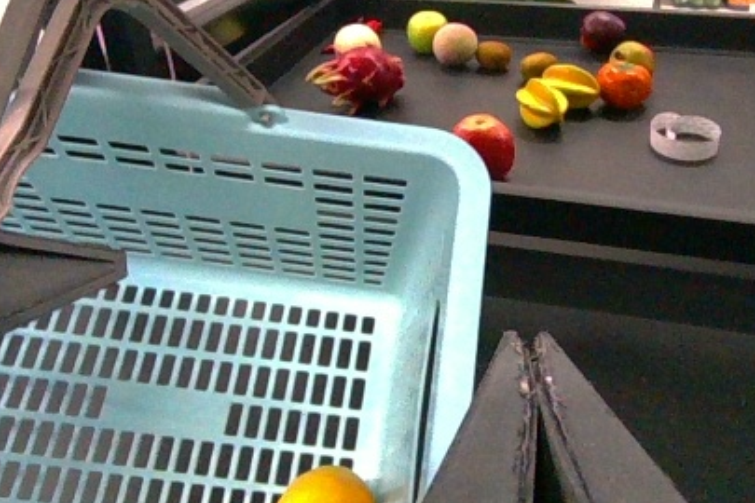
### When swapping the red apple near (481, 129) and the dragon fruit near (362, 77), which object travels toward the right of the frame: the dragon fruit near (362, 77) or the red apple?
the dragon fruit

### After swapping the positions of the handle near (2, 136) and the red apple in an editor, which side of the red apple is the handle on, right or left?
right

### Approaching the handle to sweep it apart from the dragon fruit near (362, 77): come at it from the right or left, in camera terms?
right

### Were the two exactly the same model, which would appear tinier in this gripper's view, the dragon fruit near (362, 77) or the handle?
the dragon fruit

### Suppose a laser rangefinder on the camera measures both. Which reflection returns sooner, the dragon fruit near (362, 77) or the handle?
the handle

